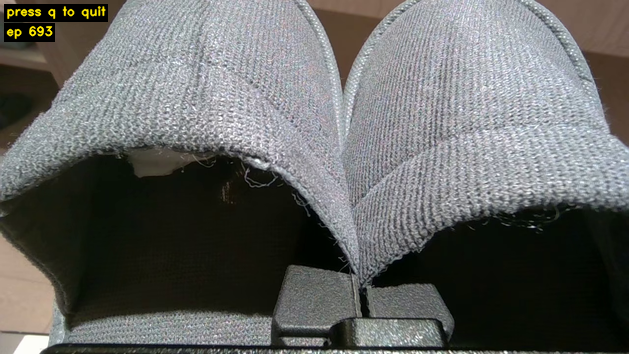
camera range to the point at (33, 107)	96 centimeters
